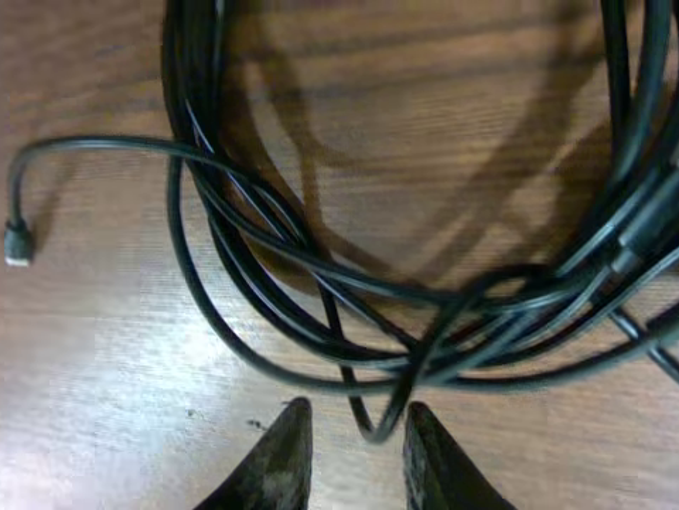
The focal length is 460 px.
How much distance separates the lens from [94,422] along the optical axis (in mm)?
217

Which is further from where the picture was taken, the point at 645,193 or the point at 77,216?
the point at 77,216

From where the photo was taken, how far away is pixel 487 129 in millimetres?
106

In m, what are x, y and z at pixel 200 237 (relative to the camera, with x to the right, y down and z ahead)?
(-0.046, -0.006, 0.154)

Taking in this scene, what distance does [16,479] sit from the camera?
0.269m

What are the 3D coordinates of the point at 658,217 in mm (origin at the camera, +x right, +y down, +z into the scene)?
(62, -7, 86)

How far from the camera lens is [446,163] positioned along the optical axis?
113 millimetres

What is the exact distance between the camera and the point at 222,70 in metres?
0.129

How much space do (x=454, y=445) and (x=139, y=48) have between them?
0.139m

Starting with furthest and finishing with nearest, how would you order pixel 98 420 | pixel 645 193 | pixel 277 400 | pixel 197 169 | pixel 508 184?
pixel 98 420
pixel 277 400
pixel 197 169
pixel 508 184
pixel 645 193

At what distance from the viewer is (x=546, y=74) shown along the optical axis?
0.097m

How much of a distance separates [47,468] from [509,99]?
0.935 feet

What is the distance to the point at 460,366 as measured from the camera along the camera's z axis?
0.368 ft

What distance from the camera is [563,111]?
9.8 centimetres

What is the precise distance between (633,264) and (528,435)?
61mm

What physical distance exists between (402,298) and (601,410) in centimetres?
6.0

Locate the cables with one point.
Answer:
[481,296]

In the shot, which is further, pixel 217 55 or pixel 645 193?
pixel 217 55
